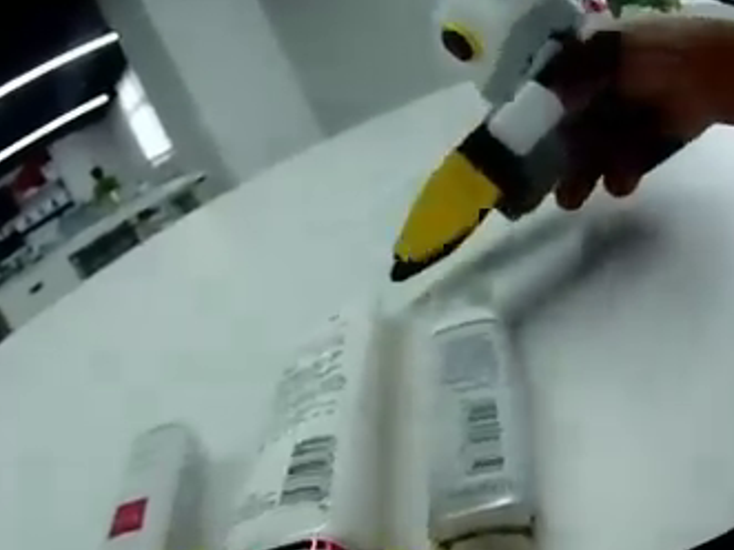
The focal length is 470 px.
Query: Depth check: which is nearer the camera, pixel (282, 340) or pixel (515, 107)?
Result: pixel (515, 107)
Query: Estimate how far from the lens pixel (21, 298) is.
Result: I'd estimate 67 in.
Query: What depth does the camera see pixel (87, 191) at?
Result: 171 in from the camera.
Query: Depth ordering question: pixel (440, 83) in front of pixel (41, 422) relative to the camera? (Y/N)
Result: N
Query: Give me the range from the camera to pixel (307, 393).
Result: 6 in, roughly.
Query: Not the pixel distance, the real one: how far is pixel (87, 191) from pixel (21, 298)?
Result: roughly 125 in
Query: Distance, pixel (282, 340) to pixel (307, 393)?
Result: They're about 5 in apart.
